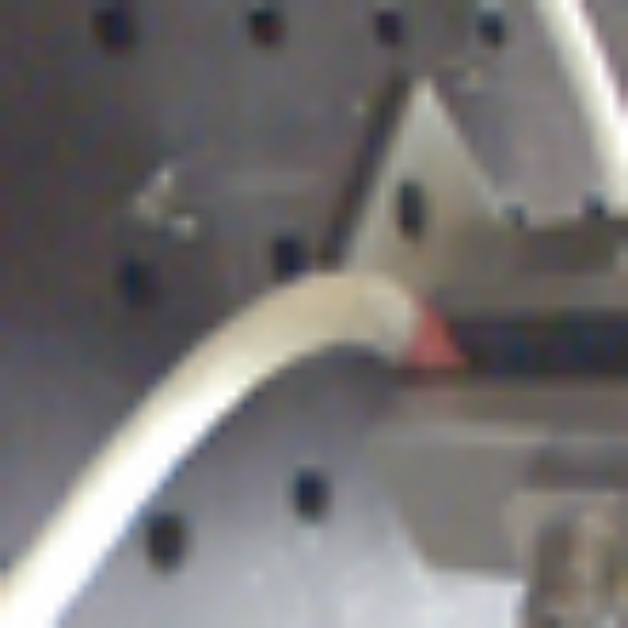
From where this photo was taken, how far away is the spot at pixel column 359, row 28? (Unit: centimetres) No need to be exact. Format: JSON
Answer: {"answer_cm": 17}
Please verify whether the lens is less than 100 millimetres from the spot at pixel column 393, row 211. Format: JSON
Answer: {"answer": false}
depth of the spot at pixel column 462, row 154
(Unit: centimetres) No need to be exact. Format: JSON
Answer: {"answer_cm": 18}
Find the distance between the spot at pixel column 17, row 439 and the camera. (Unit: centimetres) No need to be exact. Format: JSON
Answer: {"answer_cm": 13}
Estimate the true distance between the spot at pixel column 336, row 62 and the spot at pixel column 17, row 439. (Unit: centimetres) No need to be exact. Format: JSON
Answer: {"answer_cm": 6}
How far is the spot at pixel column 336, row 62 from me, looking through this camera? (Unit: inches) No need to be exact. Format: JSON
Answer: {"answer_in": 7}
